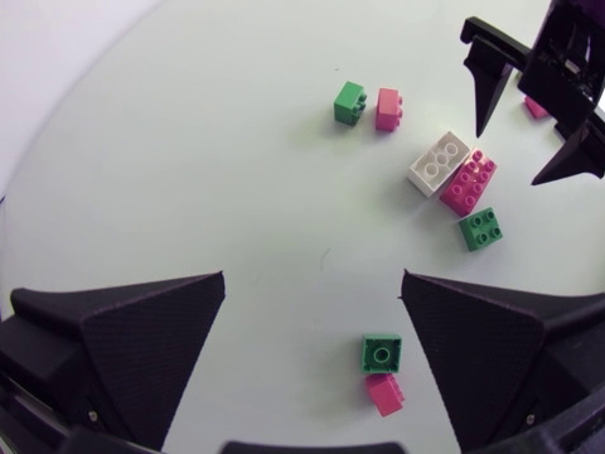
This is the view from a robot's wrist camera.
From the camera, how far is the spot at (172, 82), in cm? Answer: 32.8 centimeters
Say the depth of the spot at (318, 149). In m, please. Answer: 0.277 meters
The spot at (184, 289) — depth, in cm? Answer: 8.2 centimeters
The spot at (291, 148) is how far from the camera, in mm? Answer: 281 millimeters
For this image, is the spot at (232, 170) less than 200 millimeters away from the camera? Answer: No
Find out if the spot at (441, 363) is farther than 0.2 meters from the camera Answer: No
